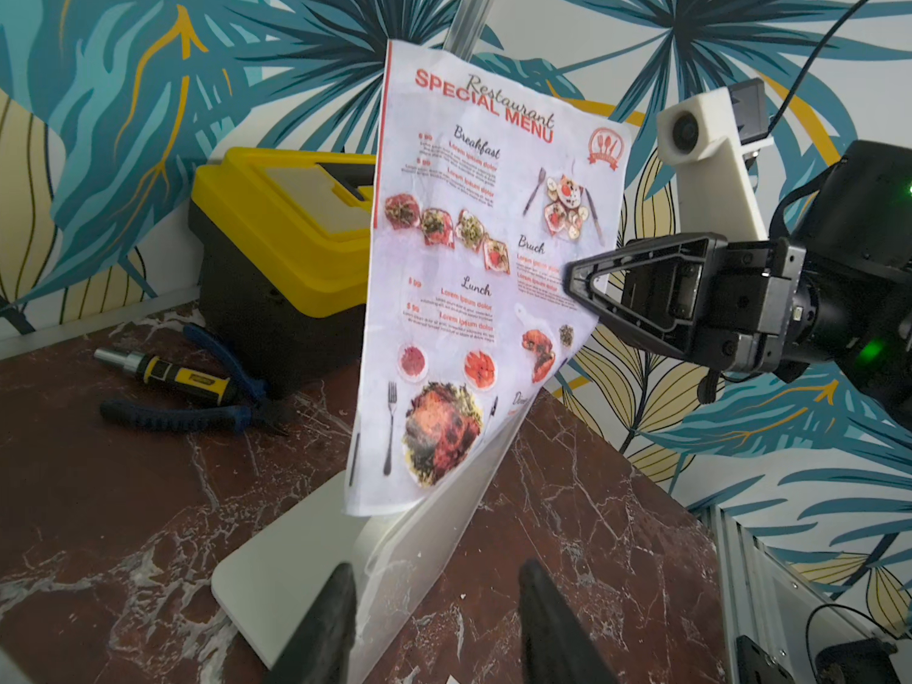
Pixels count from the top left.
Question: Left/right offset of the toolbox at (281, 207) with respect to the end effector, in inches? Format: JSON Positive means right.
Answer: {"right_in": -5}

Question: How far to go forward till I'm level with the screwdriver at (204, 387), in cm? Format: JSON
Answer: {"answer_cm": 25}

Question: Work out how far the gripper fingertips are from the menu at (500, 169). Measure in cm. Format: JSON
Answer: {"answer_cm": 16}

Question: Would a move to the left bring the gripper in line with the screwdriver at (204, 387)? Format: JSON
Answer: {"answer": true}

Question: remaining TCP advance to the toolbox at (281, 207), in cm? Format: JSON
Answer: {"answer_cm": 28}

